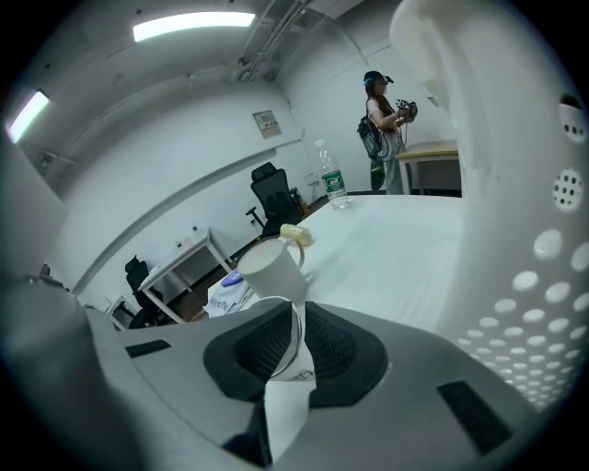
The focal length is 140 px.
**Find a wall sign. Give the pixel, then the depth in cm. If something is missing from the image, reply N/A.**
(x=266, y=122), 225.1cm

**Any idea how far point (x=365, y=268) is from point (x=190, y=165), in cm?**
~266.1cm.

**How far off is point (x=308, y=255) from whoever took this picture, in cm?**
~32.0cm.

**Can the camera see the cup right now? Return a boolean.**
True

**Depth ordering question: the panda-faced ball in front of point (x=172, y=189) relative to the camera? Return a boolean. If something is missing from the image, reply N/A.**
N/A

